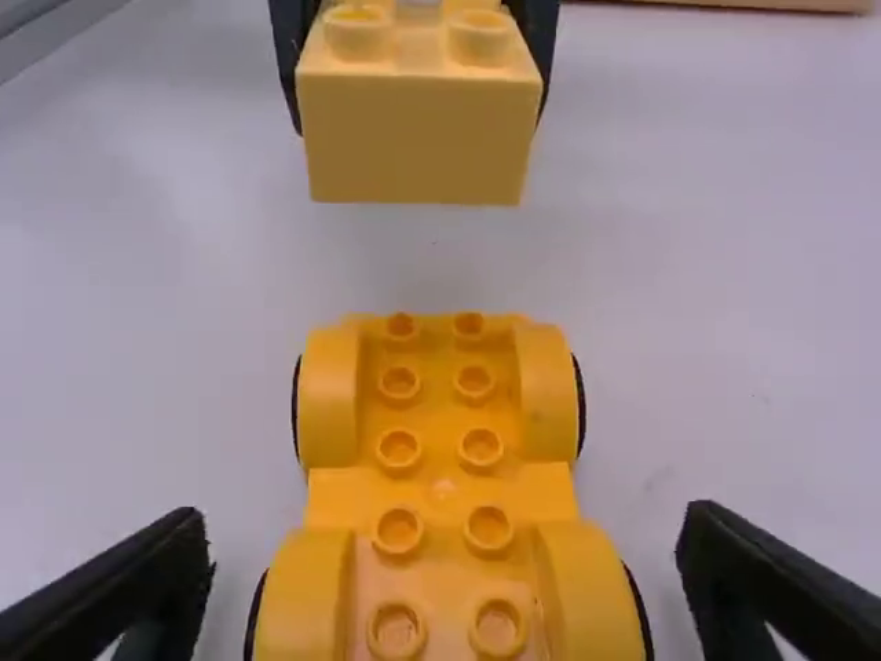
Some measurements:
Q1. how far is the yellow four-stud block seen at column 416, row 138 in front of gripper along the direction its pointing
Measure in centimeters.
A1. About 0.9 cm

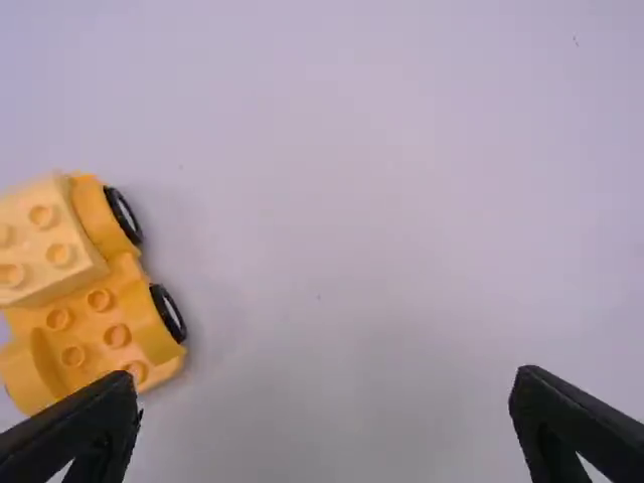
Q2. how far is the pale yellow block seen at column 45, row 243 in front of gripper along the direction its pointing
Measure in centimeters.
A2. About 5.8 cm

